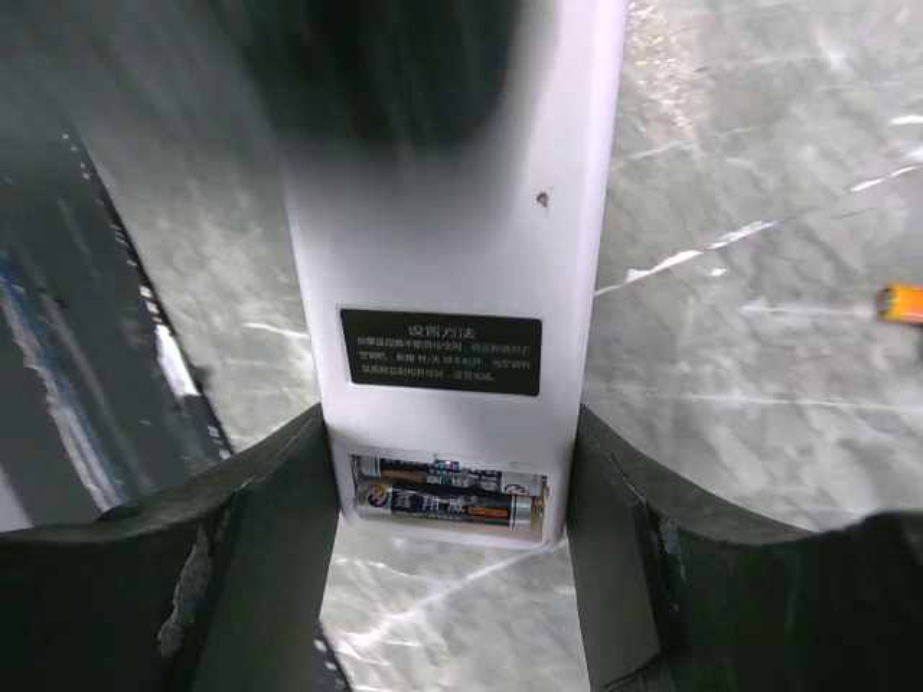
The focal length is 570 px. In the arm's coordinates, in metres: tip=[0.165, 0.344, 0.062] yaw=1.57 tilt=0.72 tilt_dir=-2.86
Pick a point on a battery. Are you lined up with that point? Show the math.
Battery: pixel (382, 496)
Spot straight below the gripper: (451, 413)
Offset right in the image ≈ -0.009 m
Offset up in the image ≈ -0.013 m
Image right, in the arm's axes = (cos(yaw), sin(yaw)) = (cos(1.57), sin(1.57)) = (0.001, 1.000)
Image up, in the arm's axes = (-sin(yaw), cos(yaw)) = (-1.000, 0.001)
Move = offset right * image right + offset up * image up = -0.009 * (0.001, 1.000) + (-0.013) * (-1.000, 0.001) = (0.013, -0.009) m
New position = tip + move = (0.165, 0.344) + (0.013, -0.009) = (0.178, 0.335) m
Distance to move = sqrt(0.013^2 + (-0.009)^2) = 0.016 m
Lined up (within 0.02 m)? 0.016 < 0.02, so yes
